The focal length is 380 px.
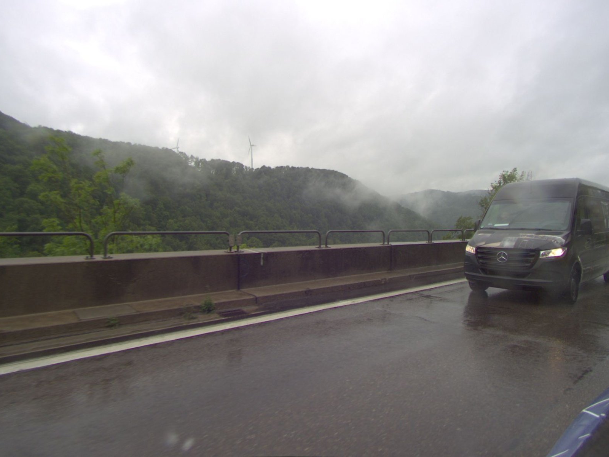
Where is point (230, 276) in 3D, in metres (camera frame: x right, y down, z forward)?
(-1.44, 0.89, 7.25)

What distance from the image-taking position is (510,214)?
363 inches

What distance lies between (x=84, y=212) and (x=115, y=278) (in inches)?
234

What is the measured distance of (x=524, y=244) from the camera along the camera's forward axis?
24.5 ft

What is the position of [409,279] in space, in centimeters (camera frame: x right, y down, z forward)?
(280, 130, 1017)

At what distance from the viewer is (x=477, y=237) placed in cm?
860

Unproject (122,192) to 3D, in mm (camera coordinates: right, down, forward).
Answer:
(-4953, -931, 10117)

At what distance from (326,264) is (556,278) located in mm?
4538

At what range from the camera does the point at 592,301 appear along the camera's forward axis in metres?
7.64

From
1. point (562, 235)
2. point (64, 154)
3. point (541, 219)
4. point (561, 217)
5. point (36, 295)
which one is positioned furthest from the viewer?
point (64, 154)

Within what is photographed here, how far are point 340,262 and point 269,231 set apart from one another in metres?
2.15

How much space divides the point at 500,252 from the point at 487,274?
500 millimetres

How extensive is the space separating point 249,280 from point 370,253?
3768mm

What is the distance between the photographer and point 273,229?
809cm

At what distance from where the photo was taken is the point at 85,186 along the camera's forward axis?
36.3 ft

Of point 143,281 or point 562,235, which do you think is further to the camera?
point 562,235

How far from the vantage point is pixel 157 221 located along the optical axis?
10831 millimetres

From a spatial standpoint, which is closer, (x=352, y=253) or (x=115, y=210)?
(x=352, y=253)

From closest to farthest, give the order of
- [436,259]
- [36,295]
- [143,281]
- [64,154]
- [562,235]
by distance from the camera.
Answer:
[36,295], [143,281], [562,235], [64,154], [436,259]

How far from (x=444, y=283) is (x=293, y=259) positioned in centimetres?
404

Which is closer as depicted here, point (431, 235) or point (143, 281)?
point (143, 281)

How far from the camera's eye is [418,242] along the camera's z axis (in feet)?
38.4

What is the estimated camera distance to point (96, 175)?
397 inches
